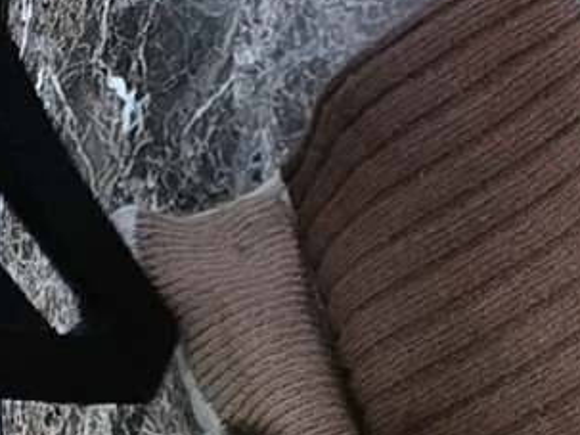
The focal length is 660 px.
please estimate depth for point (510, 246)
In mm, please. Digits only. 83
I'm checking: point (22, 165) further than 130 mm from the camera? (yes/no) No
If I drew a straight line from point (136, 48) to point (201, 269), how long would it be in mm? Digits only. 94
